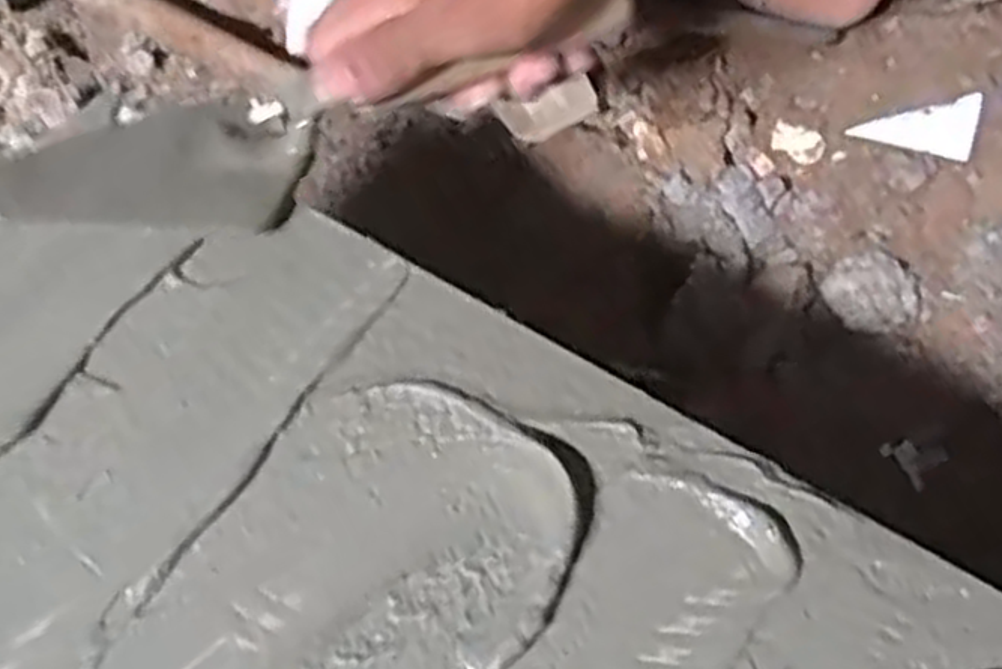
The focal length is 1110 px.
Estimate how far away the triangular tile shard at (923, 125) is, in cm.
61.5
